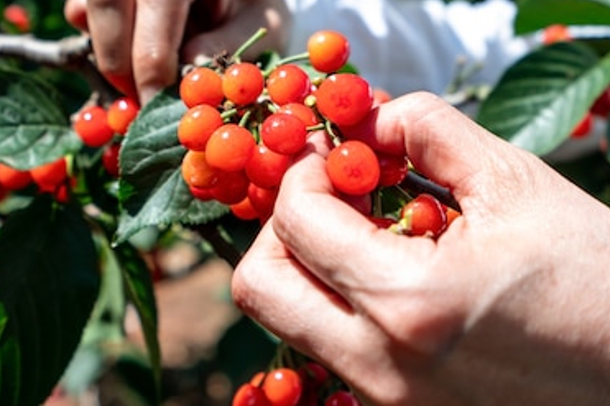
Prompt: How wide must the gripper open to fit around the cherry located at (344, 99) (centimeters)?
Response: 1.9 centimeters.

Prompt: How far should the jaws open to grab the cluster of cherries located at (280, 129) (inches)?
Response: 2.7 inches.

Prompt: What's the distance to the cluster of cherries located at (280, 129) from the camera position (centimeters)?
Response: 47.1 centimeters.

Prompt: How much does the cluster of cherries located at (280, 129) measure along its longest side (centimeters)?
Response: 10.1 centimeters.

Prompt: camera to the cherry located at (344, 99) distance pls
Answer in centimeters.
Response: 47.3 centimeters.

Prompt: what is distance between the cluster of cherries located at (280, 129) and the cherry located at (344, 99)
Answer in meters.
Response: 0.023 meters.

